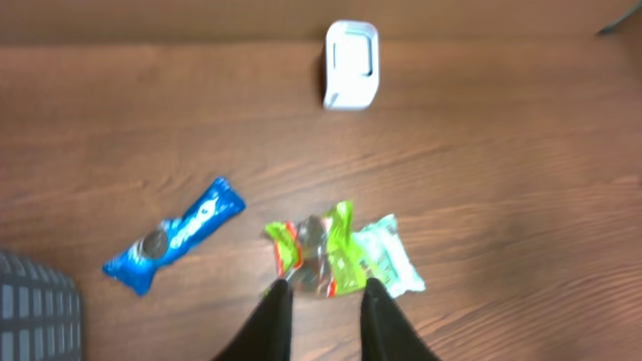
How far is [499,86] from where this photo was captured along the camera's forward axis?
2.301 feet

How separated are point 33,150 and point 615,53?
125.5 cm

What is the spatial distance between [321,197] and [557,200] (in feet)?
1.55

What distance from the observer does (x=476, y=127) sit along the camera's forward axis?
2.133ft

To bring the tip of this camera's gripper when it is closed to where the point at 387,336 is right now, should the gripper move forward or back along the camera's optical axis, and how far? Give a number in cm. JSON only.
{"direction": "back", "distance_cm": 3.3}

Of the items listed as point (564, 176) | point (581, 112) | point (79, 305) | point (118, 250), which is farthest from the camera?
point (581, 112)

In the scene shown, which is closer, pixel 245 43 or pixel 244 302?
pixel 244 302

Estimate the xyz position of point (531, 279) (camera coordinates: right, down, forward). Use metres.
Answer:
(0.365, 0.170, 0.562)

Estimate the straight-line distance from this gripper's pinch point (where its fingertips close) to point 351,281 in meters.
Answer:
0.39

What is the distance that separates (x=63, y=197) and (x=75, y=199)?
1.6 centimetres

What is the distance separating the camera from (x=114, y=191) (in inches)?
18.63

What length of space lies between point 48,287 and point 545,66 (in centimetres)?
98.0

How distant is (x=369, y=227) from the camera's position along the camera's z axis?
0.51 metres

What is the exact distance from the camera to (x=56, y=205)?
0.45m

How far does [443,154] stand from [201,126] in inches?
17.18

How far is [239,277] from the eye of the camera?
468 millimetres

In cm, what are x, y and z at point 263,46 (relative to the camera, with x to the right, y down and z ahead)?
(-11.0, -25.4, 61.1)

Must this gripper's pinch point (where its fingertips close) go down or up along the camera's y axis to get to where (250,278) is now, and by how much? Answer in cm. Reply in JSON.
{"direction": "down", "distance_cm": 10.6}

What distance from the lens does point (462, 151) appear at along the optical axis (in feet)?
2.04

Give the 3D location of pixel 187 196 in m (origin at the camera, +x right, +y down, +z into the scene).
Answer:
(-0.203, 0.021, 0.492)

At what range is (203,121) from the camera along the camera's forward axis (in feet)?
1.76

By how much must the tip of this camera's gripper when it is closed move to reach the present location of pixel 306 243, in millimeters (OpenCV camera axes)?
(-20, 53, 365)

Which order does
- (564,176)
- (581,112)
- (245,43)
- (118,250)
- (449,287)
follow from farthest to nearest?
(581,112)
(564,176)
(245,43)
(449,287)
(118,250)

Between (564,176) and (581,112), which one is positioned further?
(581,112)

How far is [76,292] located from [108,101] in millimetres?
295

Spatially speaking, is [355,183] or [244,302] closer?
[244,302]

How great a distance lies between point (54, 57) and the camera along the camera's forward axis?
523 mm
